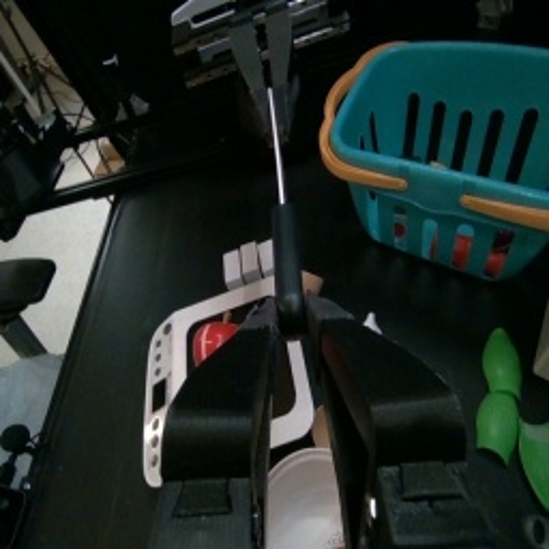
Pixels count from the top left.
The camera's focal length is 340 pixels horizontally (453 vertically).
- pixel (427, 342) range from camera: 330 mm
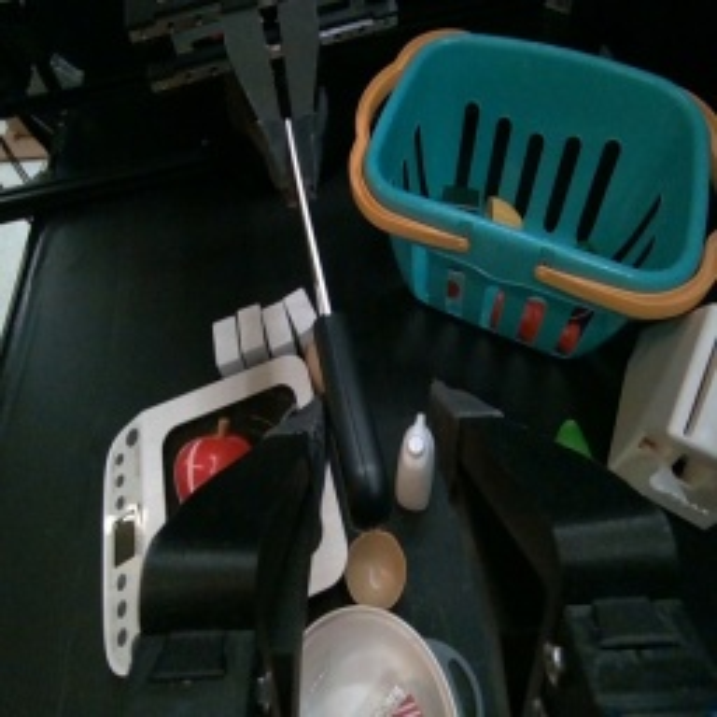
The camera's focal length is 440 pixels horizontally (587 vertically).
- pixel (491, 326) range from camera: 370 mm
